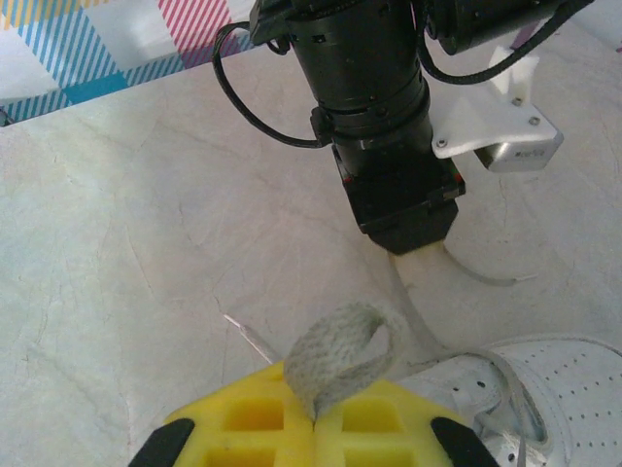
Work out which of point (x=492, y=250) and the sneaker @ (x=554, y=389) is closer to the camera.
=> sneaker @ (x=554, y=389)
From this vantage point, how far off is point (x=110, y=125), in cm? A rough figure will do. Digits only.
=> 45
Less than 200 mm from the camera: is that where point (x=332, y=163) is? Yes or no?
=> No.
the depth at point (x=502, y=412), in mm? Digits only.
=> 176
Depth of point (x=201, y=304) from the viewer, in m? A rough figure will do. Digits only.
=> 0.31
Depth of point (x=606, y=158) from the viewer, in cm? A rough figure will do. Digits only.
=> 34
